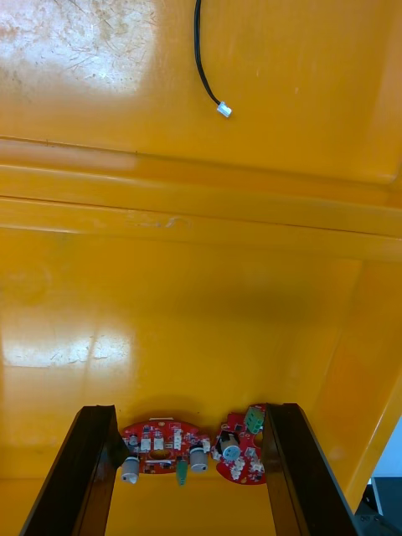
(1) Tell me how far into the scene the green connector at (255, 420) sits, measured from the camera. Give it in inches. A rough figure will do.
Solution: 11 inches
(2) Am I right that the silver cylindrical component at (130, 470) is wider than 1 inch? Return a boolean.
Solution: false
